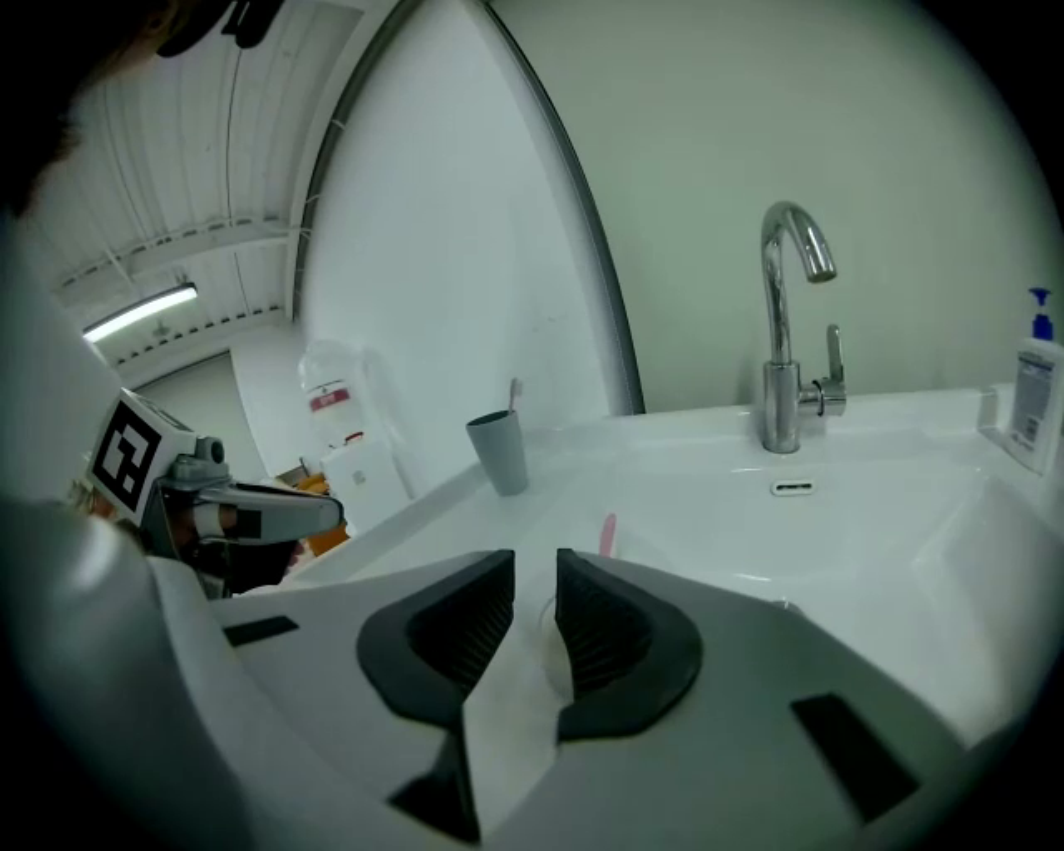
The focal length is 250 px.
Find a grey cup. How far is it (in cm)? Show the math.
Location: (496, 439)
Opposite edges: (480, 461), (523, 447)
Apparent span = √((523 − 480)² + (461 − 447)²) = 45 px
Actual span ≈ 6.6 cm
Distance from the camera = focal length × actual span / apparent span = 250 × 6.6 / 45 = 36.7 cm
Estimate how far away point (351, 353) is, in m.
1.075
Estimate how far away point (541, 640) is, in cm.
16.3
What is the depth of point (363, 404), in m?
1.114
